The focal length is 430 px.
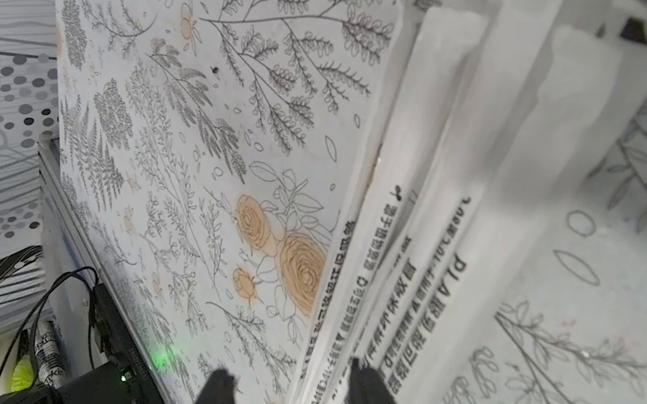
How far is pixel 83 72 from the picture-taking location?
1.136 feet

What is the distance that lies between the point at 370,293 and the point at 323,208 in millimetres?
37

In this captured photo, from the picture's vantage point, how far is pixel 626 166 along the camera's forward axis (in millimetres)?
104

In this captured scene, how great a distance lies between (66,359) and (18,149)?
0.314 meters

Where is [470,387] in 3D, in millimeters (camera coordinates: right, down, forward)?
(48, 56, 154)

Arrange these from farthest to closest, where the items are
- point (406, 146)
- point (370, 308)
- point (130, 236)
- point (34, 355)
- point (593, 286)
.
point (34, 355) > point (130, 236) > point (370, 308) > point (406, 146) > point (593, 286)

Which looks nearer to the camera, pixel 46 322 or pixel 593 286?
pixel 593 286

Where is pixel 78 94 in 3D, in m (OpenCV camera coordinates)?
(-0.226, -0.092, 0.369)

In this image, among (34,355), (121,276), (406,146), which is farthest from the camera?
(34,355)

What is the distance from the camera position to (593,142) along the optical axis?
0.350ft

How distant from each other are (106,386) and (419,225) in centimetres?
36.0

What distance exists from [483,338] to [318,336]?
0.076 m

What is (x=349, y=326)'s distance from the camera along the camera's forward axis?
0.591ft

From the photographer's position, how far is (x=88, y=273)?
1.540 feet

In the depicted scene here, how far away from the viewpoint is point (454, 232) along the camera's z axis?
5.45 inches

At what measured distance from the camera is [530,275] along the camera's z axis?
0.128m

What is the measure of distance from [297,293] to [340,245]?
4.7cm

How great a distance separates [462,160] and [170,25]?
7.11 inches

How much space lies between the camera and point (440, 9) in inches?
4.74

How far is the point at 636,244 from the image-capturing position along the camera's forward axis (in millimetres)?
108

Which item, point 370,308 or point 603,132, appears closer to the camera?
point 603,132

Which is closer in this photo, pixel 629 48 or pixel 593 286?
pixel 629 48

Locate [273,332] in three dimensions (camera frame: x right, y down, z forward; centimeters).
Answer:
(-2.7, 6.2, 23.3)
